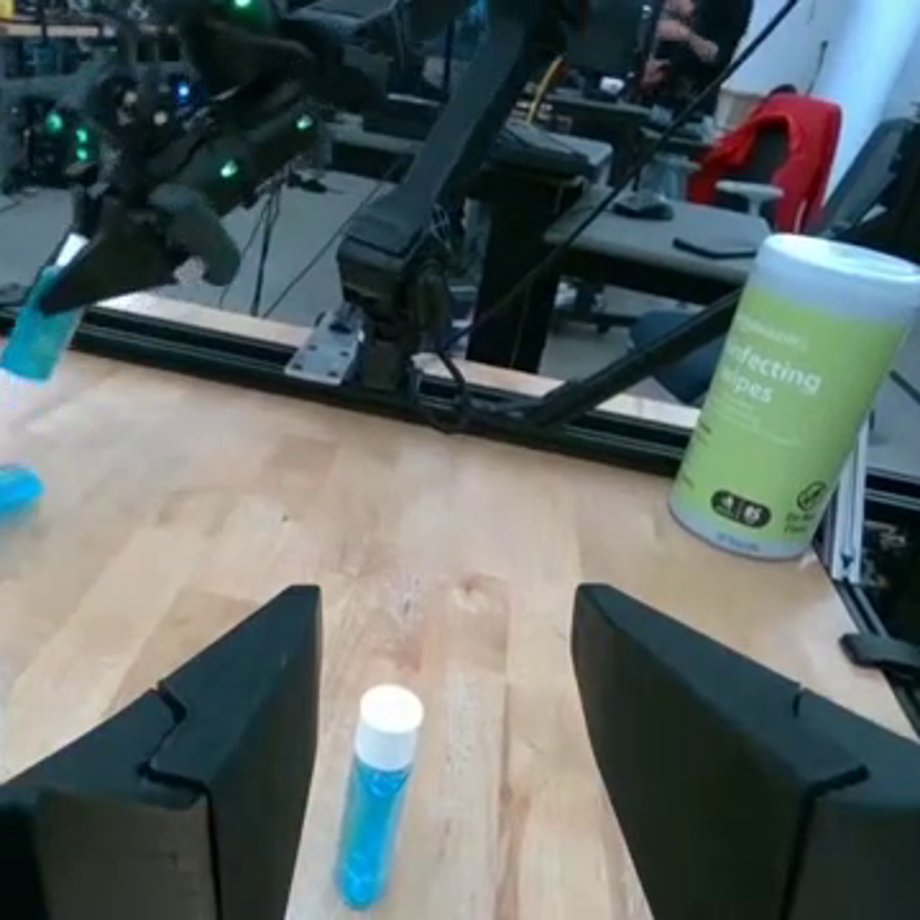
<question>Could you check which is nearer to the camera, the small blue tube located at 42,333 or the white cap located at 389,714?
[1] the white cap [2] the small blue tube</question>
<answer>1</answer>
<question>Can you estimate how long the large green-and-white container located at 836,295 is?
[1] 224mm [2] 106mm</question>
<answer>1</answer>
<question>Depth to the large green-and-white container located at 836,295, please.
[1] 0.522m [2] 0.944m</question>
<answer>1</answer>
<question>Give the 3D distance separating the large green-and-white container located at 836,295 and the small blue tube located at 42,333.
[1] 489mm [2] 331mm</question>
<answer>1</answer>
